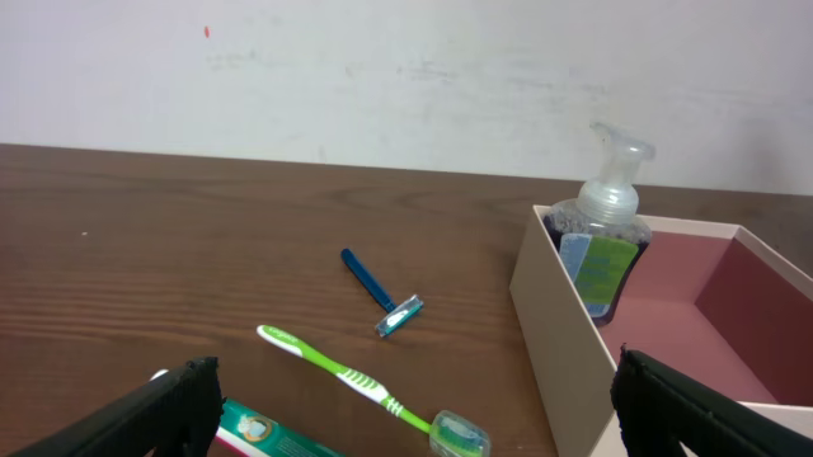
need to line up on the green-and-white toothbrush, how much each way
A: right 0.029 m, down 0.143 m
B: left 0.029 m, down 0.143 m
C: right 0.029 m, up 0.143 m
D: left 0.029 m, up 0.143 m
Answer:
A
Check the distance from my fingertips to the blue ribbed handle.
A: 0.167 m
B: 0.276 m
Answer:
B
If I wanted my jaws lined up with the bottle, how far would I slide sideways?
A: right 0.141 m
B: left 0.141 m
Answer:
A
